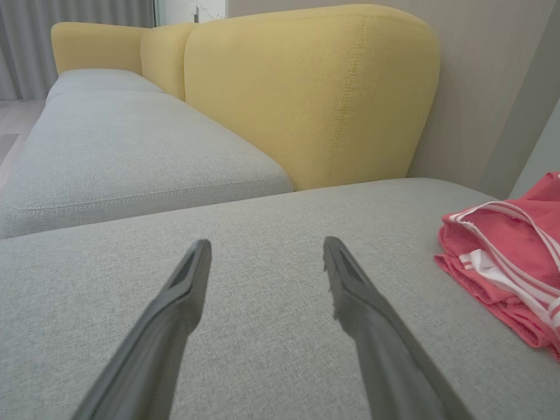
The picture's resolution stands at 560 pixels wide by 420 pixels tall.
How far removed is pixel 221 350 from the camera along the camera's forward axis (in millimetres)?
189

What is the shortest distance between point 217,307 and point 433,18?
824 mm

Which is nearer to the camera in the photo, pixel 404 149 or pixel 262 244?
pixel 262 244

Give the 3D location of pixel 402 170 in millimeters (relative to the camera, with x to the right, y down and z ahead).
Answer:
(317, -103, 760)

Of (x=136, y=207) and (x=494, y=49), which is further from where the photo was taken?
(x=494, y=49)

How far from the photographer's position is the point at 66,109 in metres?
0.872

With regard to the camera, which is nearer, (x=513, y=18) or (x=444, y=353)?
(x=444, y=353)

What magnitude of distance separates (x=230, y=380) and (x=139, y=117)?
841 mm

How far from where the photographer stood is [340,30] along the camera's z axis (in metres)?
0.575

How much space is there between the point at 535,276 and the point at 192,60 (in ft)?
4.575

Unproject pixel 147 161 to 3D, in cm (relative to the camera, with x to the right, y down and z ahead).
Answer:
(-25.8, -9.4, 54.6)

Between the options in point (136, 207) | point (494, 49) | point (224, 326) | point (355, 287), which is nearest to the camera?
point (355, 287)

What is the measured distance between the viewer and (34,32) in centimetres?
255.8

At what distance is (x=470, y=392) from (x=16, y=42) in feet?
12.824

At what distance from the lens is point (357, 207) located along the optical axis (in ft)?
1.379

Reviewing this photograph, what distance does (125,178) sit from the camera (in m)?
0.496

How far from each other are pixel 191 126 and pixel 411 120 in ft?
1.871

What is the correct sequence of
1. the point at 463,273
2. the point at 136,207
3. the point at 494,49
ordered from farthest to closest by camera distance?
1. the point at 494,49
2. the point at 136,207
3. the point at 463,273

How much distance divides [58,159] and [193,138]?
0.287 meters

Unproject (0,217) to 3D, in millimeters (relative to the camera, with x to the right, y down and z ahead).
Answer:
(-440, 11, 413)

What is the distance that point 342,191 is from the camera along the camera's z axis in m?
0.495

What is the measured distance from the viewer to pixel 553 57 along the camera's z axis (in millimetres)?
599

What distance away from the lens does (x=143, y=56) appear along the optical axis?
224.0 cm
